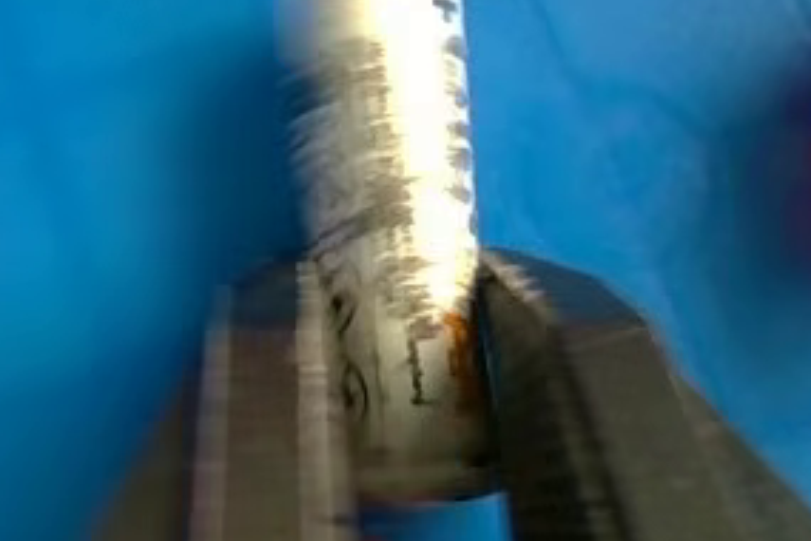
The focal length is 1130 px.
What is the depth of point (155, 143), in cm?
10.7
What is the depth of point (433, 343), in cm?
9.2
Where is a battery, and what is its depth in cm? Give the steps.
Pixel: (382, 152)
Opposite edges: (308, 230), (472, 220)
Size in the image = √((472 − 308)² + (230 − 220)²) = 164 px
Actual size ≈ 1.4 cm
Distance = focal length × actual size / size in the image = 1130 × 1.4 / 164 = 9.6 cm
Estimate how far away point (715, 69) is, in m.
0.11
